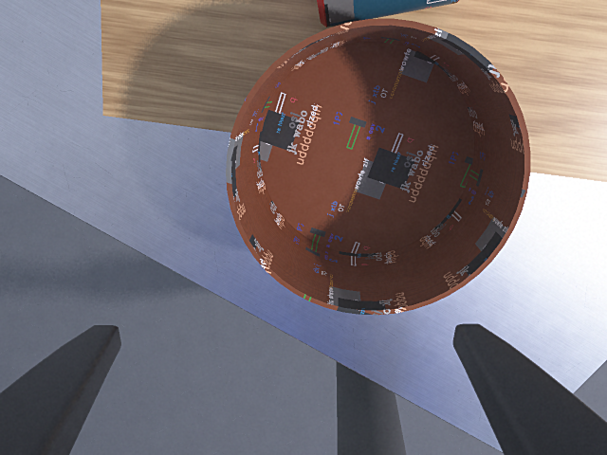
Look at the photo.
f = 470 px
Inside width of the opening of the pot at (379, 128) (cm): 21.0
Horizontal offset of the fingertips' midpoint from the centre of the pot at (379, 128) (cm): 4.4
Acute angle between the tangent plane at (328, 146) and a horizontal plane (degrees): 0
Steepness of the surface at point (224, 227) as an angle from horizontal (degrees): 0
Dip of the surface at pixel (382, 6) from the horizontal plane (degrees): 59
